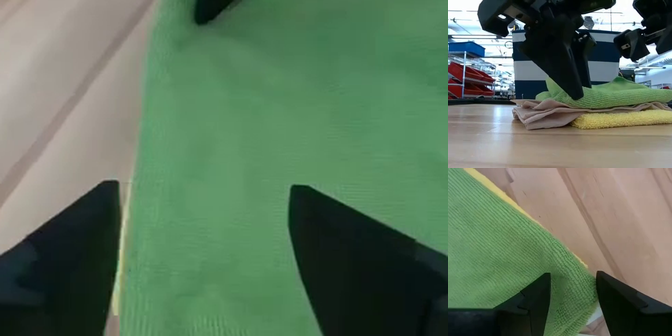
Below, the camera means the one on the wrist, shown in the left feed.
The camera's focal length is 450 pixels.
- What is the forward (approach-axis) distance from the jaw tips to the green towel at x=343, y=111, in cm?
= 11.5
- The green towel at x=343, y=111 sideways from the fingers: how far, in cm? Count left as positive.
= -7.9
